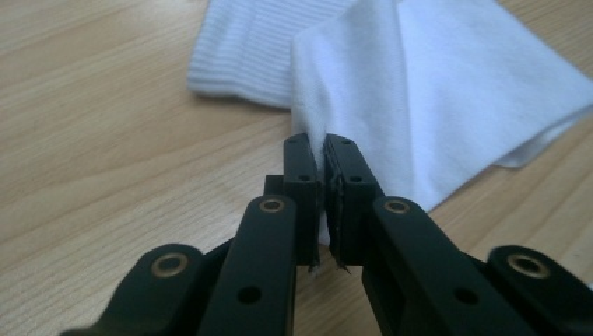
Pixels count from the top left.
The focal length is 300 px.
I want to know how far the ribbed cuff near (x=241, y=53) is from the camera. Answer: 12.5 centimeters
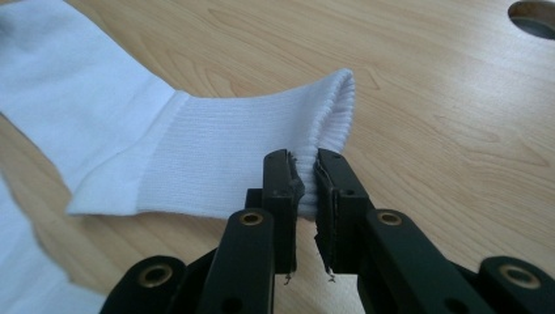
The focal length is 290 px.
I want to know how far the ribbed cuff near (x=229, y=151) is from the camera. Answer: 13.5 centimeters
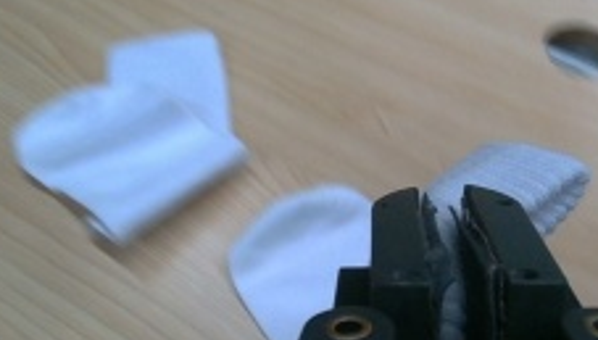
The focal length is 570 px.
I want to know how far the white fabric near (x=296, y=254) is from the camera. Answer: 29.6 centimeters
